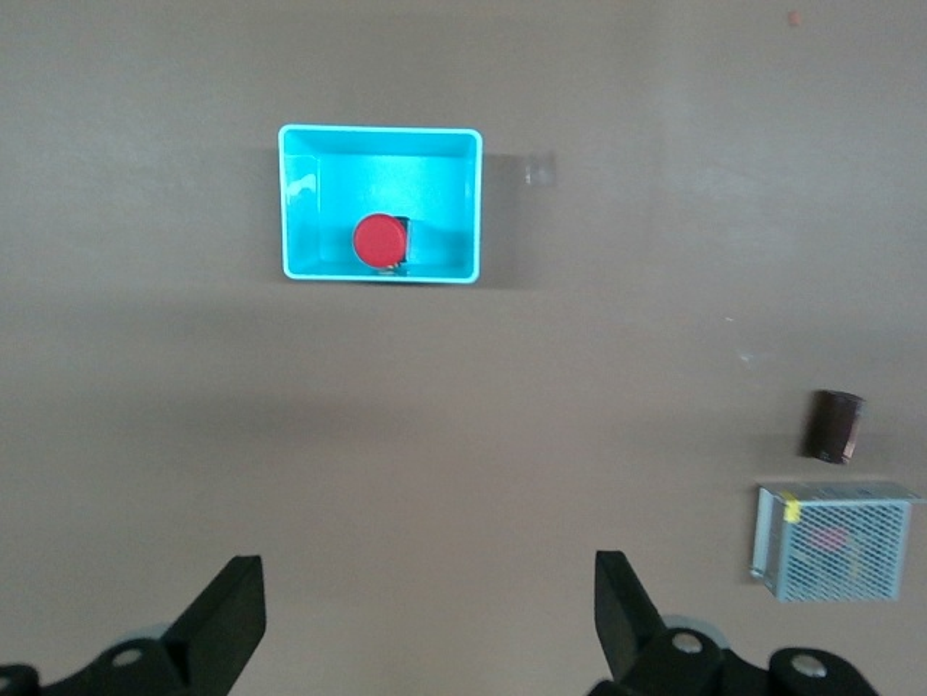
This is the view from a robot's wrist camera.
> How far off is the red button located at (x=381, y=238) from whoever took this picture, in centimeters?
41.0 centimetres.
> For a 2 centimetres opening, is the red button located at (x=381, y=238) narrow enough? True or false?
False.
